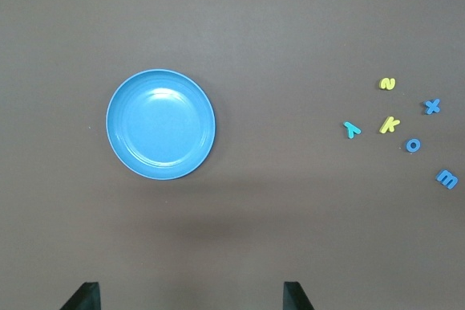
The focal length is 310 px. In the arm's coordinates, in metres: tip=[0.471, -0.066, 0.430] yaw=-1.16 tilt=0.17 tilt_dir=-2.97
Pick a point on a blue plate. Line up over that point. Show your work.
Blue plate: at (160, 120)
Going straight down, the gripper lands at: (216, 145)
Error right in the picture: about -0.102 m
Error up in the picture: about 0.050 m
Picture right, in the arm's axes = (cos(yaw), sin(yaw)) = (cos(-1.16), sin(-1.16)) = (0.399, -0.917)
Picture up, in the arm's axes = (-sin(yaw), cos(yaw)) = (0.917, 0.399)
Move = error right * picture right + error up * picture up = -0.102 * (0.399, -0.917) + 0.050 * (0.917, 0.399) = (0.005, 0.113) m
New position = tip + move = (0.471, -0.066) + (0.005, 0.113) = (0.476, 0.047) m
Length of the move = sqrt(0.005^2 + 0.113^2) = 0.113 m
Lined up before moving (within 0.02 m)? 0.113 >= 0.02, so no
